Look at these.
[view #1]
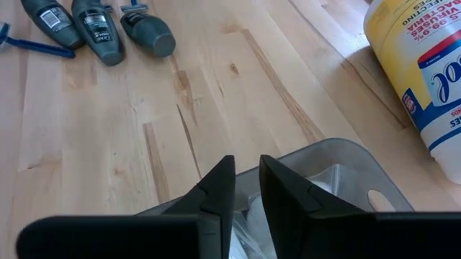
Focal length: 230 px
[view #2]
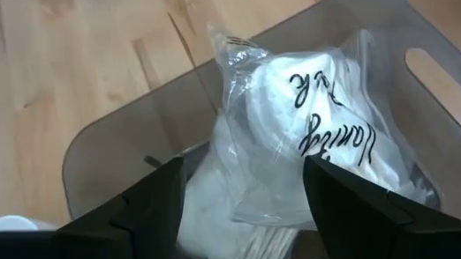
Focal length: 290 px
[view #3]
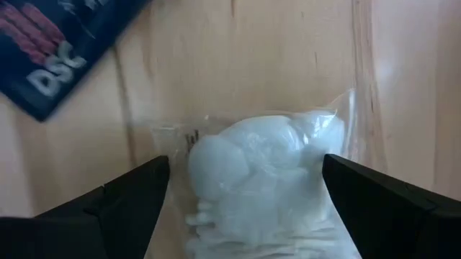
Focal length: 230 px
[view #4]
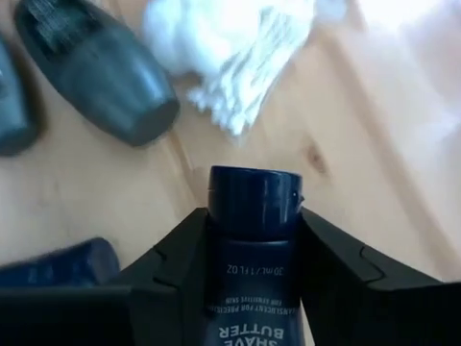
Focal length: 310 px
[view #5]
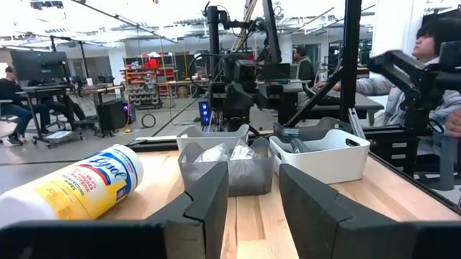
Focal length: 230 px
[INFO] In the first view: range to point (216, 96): 28.5 cm.
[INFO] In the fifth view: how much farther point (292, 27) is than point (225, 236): 317.6 cm.
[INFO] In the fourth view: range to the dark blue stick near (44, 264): 13.0 cm.
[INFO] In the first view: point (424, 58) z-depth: 21.4 cm.
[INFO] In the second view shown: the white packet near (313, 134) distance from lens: 13.3 cm.
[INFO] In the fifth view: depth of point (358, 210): 6.3 cm.
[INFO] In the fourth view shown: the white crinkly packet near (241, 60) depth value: 16.8 cm.
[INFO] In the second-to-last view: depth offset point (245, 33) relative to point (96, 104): 2.9 cm.
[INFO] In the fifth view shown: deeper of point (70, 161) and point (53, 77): Point (53, 77).
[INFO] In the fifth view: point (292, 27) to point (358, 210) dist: 387.7 cm.
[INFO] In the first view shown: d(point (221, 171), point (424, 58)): 23.7 cm.
